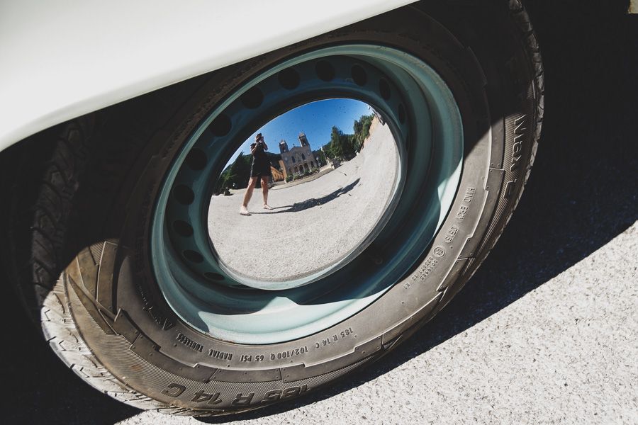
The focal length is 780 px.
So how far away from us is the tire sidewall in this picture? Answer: 941 mm
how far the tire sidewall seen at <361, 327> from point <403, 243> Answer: 123 mm
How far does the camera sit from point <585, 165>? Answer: 1117 mm
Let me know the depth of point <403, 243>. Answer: 986 mm
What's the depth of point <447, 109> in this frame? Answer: 892 mm
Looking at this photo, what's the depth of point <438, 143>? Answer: 949 mm
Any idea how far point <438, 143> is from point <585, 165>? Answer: 291 mm
